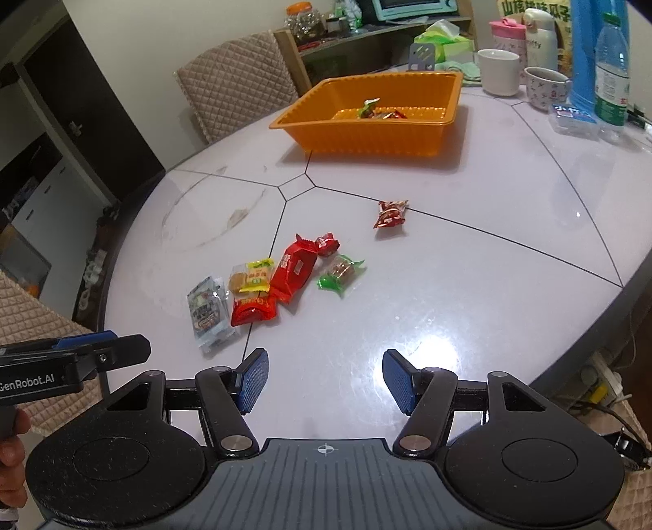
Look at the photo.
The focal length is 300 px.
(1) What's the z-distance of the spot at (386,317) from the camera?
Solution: 266 millimeters.
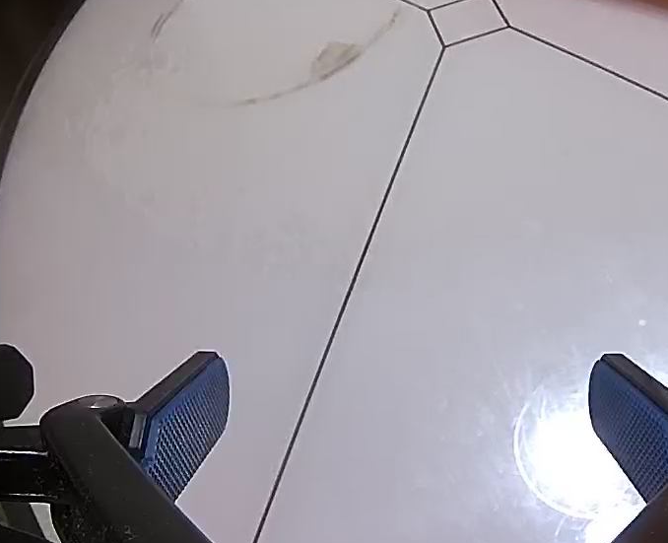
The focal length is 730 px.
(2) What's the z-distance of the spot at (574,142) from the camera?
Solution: 386 millimeters.
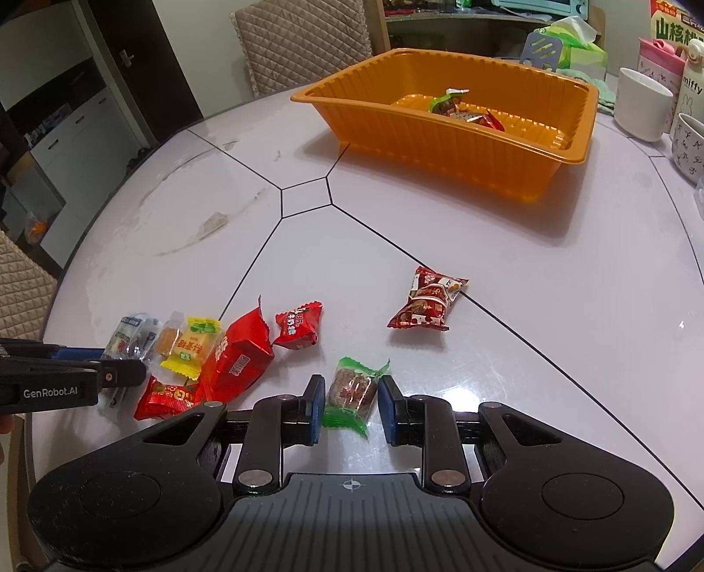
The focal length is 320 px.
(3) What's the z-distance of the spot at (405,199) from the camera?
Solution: 264 millimeters.
